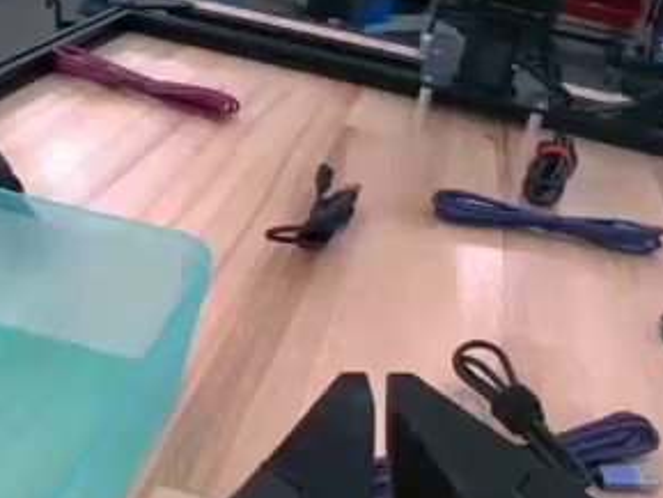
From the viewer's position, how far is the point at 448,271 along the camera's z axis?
46.4cm

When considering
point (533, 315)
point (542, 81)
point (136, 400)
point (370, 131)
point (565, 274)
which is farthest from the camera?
point (542, 81)

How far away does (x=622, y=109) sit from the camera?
28.75 inches

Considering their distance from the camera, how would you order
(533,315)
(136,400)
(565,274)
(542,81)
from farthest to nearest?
(542,81) → (565,274) → (533,315) → (136,400)

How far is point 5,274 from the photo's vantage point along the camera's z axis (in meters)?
0.34

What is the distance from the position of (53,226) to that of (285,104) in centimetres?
37.4

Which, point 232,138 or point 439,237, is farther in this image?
point 232,138

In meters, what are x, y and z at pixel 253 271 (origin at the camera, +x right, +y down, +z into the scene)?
(-0.045, 0.013, 0.424)

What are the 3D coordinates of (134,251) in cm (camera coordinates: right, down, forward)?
(-8.5, 0.1, 31.8)

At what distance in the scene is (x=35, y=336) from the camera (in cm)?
34.2

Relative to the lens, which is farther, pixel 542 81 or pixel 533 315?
pixel 542 81

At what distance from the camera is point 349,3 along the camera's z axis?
2.18 metres

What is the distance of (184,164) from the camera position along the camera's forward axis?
528 mm

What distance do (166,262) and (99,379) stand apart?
6.2 centimetres

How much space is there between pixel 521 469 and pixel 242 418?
260 millimetres

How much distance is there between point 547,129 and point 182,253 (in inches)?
20.21

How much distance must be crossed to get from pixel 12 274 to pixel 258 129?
305 mm

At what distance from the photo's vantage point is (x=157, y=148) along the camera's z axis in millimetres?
543

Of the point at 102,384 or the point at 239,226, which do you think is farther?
the point at 239,226

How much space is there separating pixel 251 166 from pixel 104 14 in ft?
1.04

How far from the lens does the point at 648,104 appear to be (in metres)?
0.72

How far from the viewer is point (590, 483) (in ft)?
1.03

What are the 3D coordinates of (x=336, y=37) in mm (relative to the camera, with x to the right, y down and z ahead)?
(4, -231, 825)
